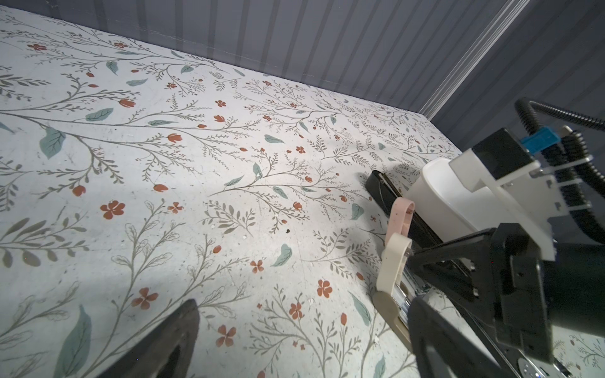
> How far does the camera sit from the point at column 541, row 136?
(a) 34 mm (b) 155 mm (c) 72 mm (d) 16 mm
b
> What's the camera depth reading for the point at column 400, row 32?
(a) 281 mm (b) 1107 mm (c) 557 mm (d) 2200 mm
c
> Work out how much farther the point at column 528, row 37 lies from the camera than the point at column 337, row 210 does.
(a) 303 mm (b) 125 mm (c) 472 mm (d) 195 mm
a
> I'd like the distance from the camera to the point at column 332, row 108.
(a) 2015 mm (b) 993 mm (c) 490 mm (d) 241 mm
c
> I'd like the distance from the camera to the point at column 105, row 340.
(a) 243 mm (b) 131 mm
b
